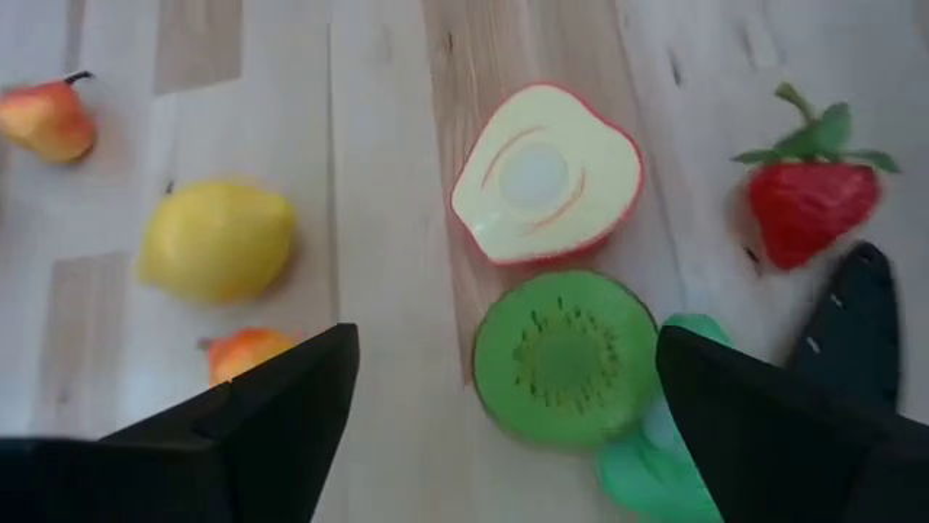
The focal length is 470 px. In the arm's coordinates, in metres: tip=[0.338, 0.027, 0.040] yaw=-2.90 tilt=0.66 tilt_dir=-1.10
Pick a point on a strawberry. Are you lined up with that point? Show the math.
Strawberry: at (815, 188)
Where the gripper would land, going straight down: (517, 351)
Offset right in the image ~ 0.084 m
Offset up in the image ~ 0.044 m
Image right, in the arm's axes = (cos(yaw), sin(yaw)) = (cos(-2.90), sin(-2.90)) = (-0.971, -0.239)
Image up, in the arm's axes = (-sin(yaw), cos(yaw)) = (0.239, -0.971)
Move = offset right * image right + offset up * image up = 0.084 * (-0.971, -0.239) + 0.044 * (0.239, -0.971) = (-0.071, -0.063) m
Target = tip + move = (0.338, 0.027) + (-0.071, -0.063) = (0.267, -0.036) m
Length of the move = sqrt((-0.071)**2 + (-0.063)**2) = 0.095 m
Lined up (within 0.02 m)? 0.095 >= 0.02, so no
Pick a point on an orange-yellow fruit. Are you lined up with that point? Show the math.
Orange-yellow fruit: at (253, 346)
Where the gripper would land, going straight down: (517, 351)
Offset right in the image ~ -0.086 m
Offset up in the image ~ 0.004 m
Image right, in the arm's axes = (cos(yaw), sin(yaw)) = (cos(-2.90), sin(-2.90)) = (-0.971, -0.239)
Image up, in the arm's axes = (-sin(yaw), cos(yaw)) = (0.239, -0.971)
Move = offset right * image right + offset up * image up = -0.086 * (-0.971, -0.239) + 0.004 * (0.239, -0.971) = (0.084, 0.017) m
Target = tip + move = (0.338, 0.027) + (0.084, 0.017) = (0.422, 0.044) m
Length of the move = sqrt(0.084**2 + 0.017**2) = 0.086 m
Lined up (within 0.02 m)? 0.086 >= 0.02, so no
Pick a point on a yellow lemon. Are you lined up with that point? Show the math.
Yellow lemon: at (218, 244)
Where the gripper would land, going straight down: (517, 351)
Offset right in the image ~ -0.097 m
Offset up in the image ~ 0.036 m
Image right, in the arm's axes = (cos(yaw), sin(yaw)) = (cos(-2.90), sin(-2.90)) = (-0.971, -0.239)
Image up, in the arm's axes = (-sin(yaw), cos(yaw)) = (0.239, -0.971)
Move = offset right * image right + offset up * image up = -0.097 * (-0.971, -0.239) + 0.036 * (0.239, -0.971) = (0.103, -0.012) m
Target = tip + move = (0.338, 0.027) + (0.103, -0.012) = (0.441, 0.015) m
Length of the move = sqrt(0.103**2 + (-0.012)**2) = 0.104 m
Lined up (within 0.02 m)? 0.104 >= 0.02, so no
